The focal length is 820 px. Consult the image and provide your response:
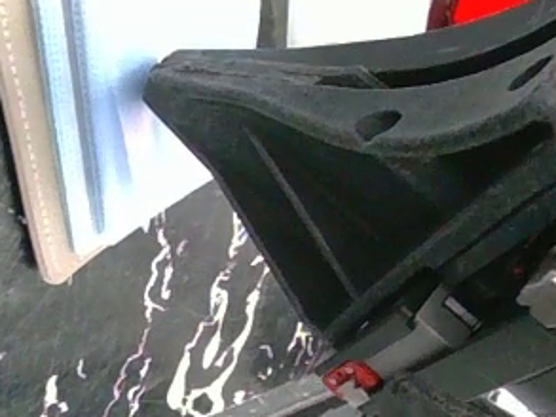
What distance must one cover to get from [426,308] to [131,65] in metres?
0.099

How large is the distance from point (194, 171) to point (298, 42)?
0.051 metres

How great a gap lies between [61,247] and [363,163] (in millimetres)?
94

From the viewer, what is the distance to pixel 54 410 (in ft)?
0.850

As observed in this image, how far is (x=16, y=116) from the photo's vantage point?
19.4 cm

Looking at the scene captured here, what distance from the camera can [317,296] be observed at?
203 mm

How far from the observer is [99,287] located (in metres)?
0.253

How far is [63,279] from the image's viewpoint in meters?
0.228

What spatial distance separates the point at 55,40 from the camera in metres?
0.191

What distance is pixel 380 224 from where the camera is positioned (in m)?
0.183

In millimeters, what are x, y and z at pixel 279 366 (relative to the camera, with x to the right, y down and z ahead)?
(0, 72, 370)

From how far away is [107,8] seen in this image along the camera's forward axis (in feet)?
0.645

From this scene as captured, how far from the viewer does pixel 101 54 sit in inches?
7.90

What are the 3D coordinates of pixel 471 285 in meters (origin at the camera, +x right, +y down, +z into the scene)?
(0.036, 0.015, 0.160)

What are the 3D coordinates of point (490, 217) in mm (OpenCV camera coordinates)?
(34, 2, 142)

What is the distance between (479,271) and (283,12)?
12.1cm

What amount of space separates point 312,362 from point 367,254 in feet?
0.714
